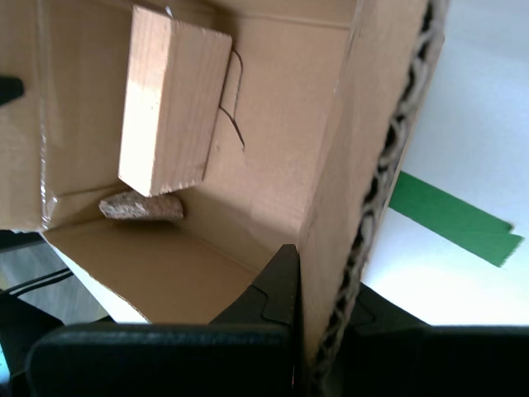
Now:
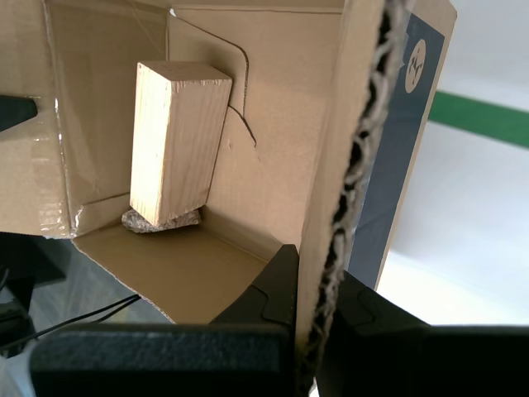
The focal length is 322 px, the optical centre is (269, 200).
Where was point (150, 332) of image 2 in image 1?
on the gripper
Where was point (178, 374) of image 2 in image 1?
on the gripper
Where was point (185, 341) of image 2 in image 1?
on the gripper
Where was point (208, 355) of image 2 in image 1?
on the gripper
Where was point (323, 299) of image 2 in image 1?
on the gripper
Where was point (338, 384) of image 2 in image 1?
on the gripper
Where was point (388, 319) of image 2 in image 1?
on the gripper
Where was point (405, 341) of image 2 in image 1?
on the gripper
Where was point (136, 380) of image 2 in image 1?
on the gripper
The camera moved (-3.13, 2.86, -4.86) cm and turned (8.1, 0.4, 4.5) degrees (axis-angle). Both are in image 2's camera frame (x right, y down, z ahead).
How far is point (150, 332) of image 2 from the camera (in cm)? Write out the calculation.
Same point in image 1: it moves with the camera, so can't triangulate
Depth by eye ≈ 3.4 cm
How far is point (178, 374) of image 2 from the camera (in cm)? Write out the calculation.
Same point in image 1: it moves with the camera, so can't triangulate
Depth by eye ≈ 3.6 cm
